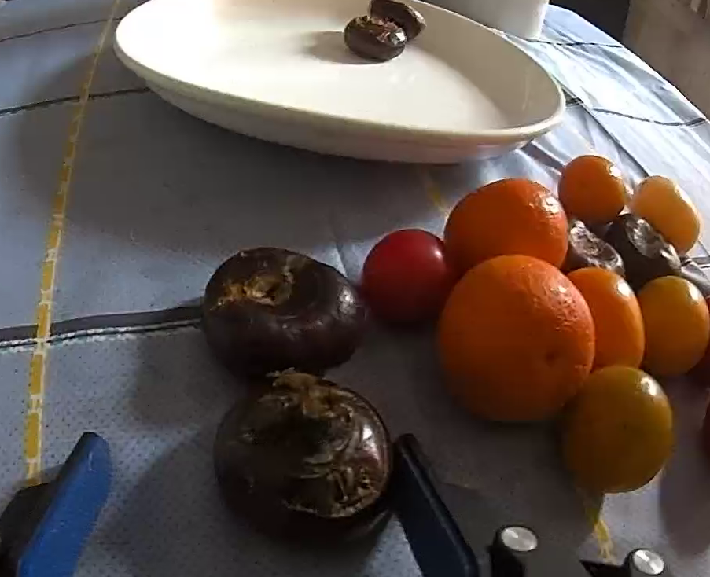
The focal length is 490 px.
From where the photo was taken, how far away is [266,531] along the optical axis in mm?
97

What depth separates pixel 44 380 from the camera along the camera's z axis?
11.9cm

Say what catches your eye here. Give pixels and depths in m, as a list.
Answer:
- plate (239, 71): 0.250 m
- big orange (514, 339): 0.117 m

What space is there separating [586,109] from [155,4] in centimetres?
32.1

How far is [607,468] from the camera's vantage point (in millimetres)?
116

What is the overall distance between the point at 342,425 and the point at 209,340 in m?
0.048

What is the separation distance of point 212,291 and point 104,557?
0.079 meters

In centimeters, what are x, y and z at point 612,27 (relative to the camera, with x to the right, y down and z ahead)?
(88.5, -83.5, 124.9)

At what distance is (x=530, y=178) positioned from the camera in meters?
0.241

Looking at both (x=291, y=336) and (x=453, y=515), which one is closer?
(x=453, y=515)

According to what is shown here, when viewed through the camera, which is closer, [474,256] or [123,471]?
[123,471]

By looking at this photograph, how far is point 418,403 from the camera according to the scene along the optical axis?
0.458 feet

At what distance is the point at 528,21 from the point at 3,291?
1.699 ft

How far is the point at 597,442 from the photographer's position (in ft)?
0.383

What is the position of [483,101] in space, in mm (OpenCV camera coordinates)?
(84, -114, 279)

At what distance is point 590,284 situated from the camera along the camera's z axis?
0.144 m

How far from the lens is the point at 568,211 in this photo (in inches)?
8.52

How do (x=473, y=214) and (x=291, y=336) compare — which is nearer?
(x=291, y=336)
